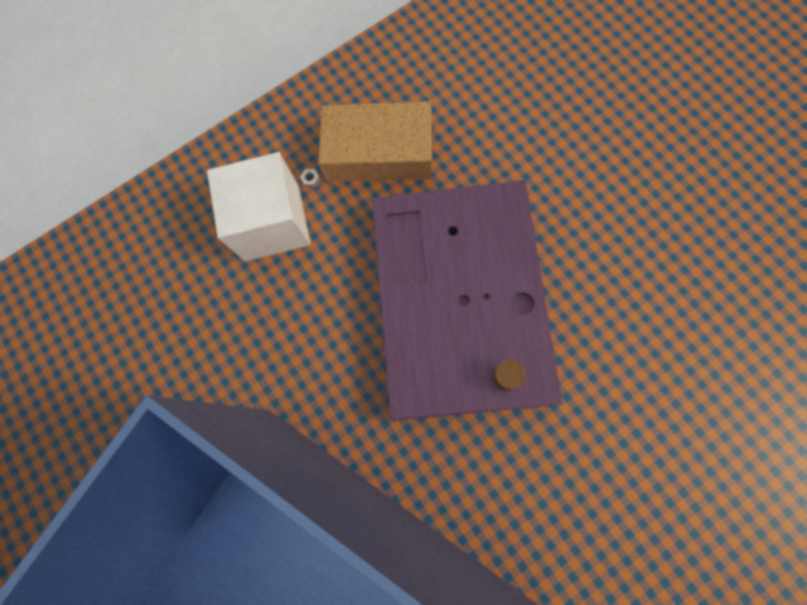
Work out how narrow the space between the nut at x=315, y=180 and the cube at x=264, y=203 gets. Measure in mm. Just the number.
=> 5
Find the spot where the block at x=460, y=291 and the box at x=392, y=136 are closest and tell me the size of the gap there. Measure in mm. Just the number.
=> 22
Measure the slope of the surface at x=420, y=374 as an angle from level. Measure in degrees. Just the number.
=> 0
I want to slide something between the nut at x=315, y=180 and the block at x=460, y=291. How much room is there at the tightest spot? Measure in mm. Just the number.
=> 54
